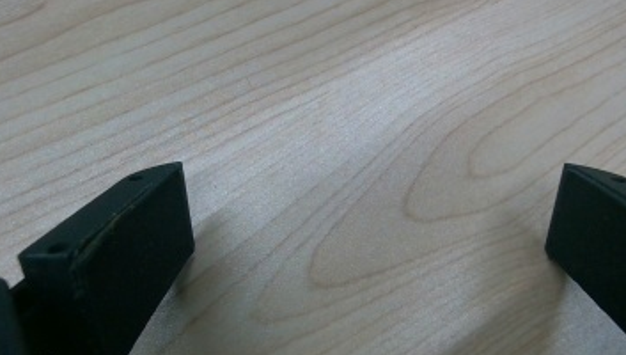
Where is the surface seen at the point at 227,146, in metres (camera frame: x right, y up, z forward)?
(-0.019, 0.007, 0.086)

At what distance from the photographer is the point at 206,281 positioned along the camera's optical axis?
0.252 feet

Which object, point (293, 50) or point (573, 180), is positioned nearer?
point (573, 180)

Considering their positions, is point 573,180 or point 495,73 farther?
point 495,73

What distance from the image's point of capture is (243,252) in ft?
0.257

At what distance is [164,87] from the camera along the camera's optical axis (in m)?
0.092

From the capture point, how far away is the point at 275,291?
2.97 inches

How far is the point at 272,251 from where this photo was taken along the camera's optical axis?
0.078 m

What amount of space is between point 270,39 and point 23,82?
0.190 feet

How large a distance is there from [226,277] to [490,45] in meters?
0.082

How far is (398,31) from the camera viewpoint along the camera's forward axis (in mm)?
95

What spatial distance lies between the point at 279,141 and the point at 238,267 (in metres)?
0.028

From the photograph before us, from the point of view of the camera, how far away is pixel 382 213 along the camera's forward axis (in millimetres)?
80

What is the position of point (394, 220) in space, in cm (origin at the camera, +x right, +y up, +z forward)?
(1.7, -0.9, 7.9)

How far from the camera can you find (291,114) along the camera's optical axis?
0.088 metres

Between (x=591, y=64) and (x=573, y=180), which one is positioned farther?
(x=591, y=64)

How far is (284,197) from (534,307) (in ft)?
0.179

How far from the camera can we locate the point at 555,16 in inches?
3.73

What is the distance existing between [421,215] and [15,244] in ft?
0.270

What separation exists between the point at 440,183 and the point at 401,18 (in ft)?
0.146

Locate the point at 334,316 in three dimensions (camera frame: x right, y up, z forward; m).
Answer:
(0.004, -0.027, 0.073)
